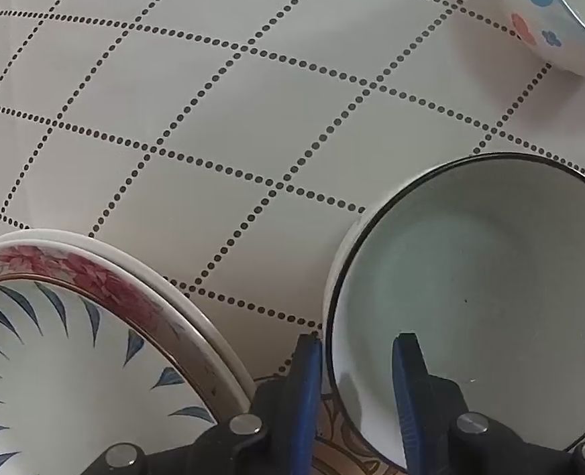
Input: Please tell me the depth of the point at x=37, y=85 as seen from the camera. Measure in meters.
Output: roughly 0.181 m
Input: Estimate how far the point at x=43, y=11 lies from the point at x=448, y=356 in the physical scene. Measure in meters.
Output: roughly 0.272 m
Input: What's the z-distance of the point at x=127, y=108 from the camera? Measure in meters.
Output: roughly 0.181 m
